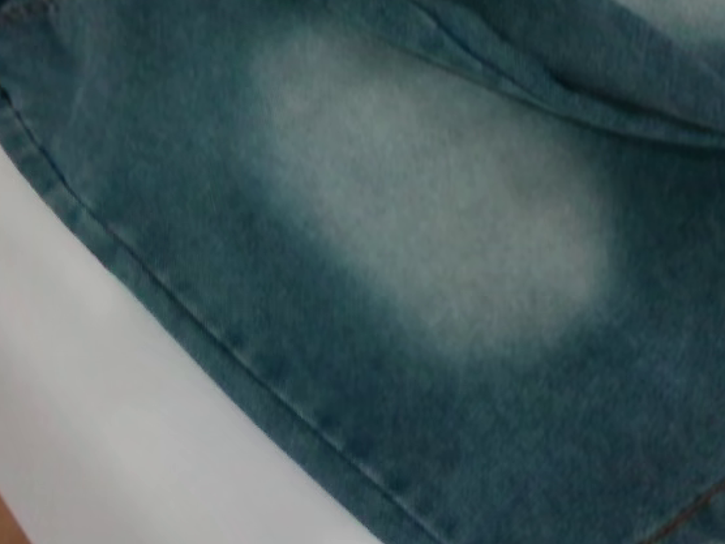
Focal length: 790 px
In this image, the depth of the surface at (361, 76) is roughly 32.1 cm.
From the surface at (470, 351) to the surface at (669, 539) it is 8.4 cm.
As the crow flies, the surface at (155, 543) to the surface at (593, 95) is 22.4 cm.
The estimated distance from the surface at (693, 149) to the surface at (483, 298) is 8.6 cm.
